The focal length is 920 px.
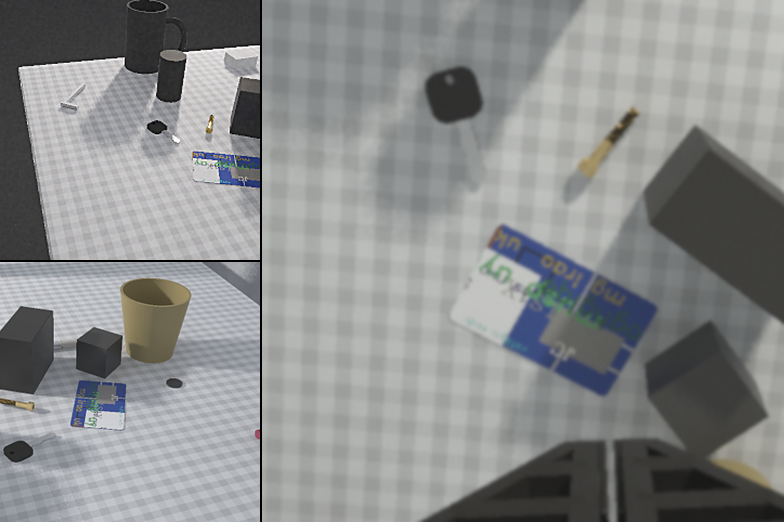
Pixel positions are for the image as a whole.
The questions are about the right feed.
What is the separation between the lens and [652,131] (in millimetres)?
414

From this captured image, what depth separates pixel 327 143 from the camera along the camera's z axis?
16.88 inches

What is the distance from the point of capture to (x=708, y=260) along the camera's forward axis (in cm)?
36.1

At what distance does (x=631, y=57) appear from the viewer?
405 mm

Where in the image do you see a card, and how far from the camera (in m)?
[553,312], 0.442 m

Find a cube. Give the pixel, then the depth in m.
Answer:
[704, 392], 0.406 m

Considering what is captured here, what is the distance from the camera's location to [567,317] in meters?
0.442

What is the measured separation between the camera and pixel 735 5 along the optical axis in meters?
0.394

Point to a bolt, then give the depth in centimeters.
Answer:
(607, 143), 41.0 centimeters

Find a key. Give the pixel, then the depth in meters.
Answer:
[459, 111], 0.415 meters

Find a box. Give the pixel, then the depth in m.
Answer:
[747,230], 0.356 m

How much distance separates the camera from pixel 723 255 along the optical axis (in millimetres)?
360
